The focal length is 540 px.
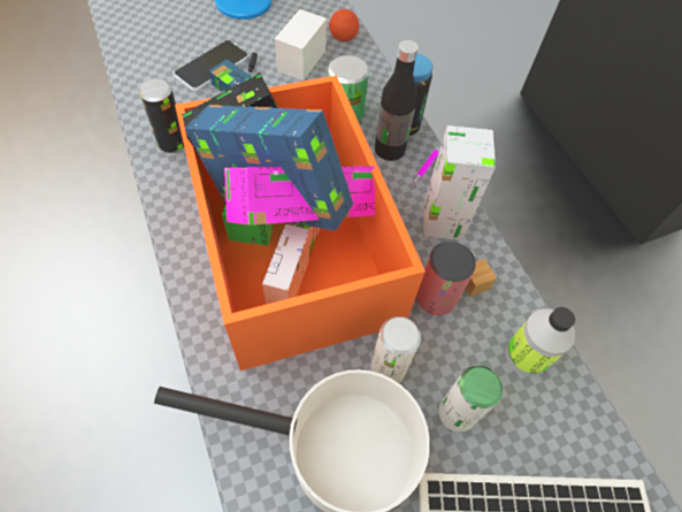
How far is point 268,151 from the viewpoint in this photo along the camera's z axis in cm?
67.3

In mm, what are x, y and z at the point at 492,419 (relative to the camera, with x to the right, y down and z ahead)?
(216, 233, 769)

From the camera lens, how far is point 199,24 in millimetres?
1182

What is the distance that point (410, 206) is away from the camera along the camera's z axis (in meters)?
0.954

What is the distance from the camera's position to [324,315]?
0.712 m

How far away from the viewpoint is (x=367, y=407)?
2.509 ft

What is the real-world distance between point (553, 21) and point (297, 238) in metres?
1.598

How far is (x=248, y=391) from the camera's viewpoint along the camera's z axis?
0.773 metres

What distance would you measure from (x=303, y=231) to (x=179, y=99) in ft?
1.493

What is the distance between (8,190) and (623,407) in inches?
82.66

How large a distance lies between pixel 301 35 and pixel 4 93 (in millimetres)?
1621

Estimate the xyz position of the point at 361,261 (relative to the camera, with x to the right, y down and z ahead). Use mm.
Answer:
(34, 9, 888)

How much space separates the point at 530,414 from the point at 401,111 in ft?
1.692

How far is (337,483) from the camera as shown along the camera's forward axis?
0.712 m

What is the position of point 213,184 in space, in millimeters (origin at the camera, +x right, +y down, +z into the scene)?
(-227, -127, 955)

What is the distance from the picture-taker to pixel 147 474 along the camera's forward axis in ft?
4.637

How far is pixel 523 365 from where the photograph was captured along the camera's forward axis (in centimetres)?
77.9

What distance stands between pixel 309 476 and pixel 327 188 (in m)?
0.382
